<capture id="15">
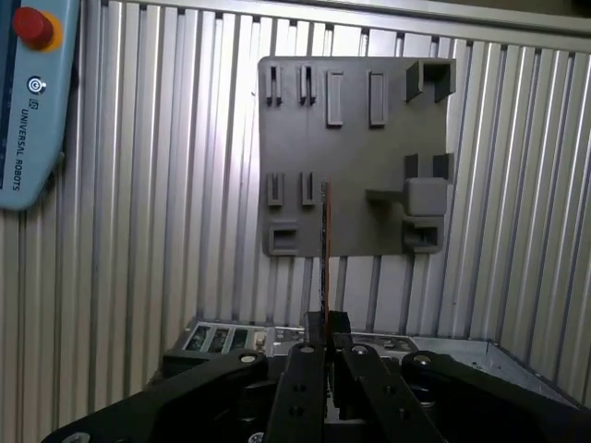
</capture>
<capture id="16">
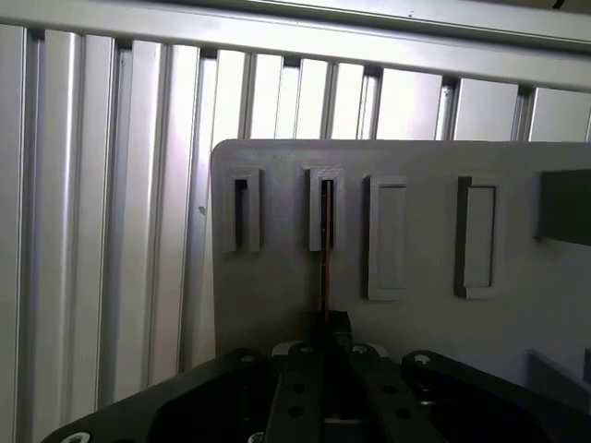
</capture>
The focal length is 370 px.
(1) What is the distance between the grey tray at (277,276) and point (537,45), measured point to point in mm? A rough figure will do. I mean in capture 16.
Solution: 173 mm
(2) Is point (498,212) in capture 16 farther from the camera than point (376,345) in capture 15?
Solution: no
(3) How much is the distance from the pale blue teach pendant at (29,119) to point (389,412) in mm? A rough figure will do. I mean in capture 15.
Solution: 411 mm
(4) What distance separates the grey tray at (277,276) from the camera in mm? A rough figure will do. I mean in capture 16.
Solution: 175 mm
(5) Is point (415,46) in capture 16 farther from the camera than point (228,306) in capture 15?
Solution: no
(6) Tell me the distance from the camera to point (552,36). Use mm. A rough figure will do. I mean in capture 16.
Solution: 178 mm
